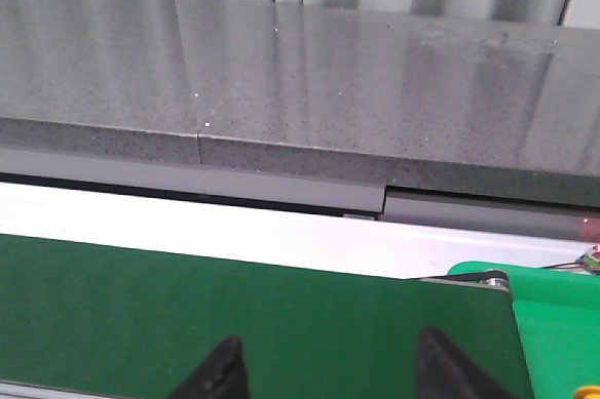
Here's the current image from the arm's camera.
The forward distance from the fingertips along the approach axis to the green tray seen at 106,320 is 239 millimetres.
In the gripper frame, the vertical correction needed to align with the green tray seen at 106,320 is 127 millimetres down.
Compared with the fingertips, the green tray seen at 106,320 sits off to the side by 171 millimetres to the left.
